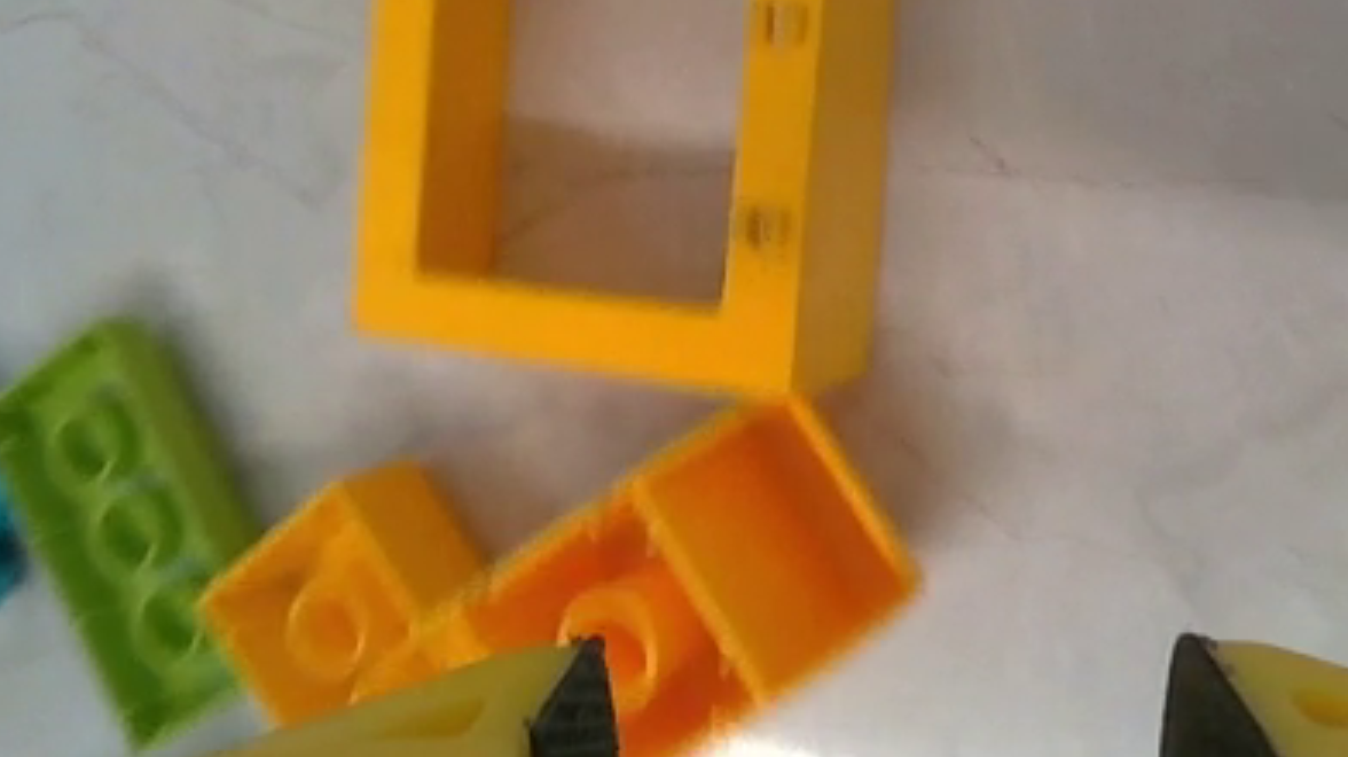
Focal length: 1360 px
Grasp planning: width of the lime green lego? Around 34 mm across.
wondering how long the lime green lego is close to 64 mm
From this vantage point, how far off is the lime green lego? Approximately 223 mm.
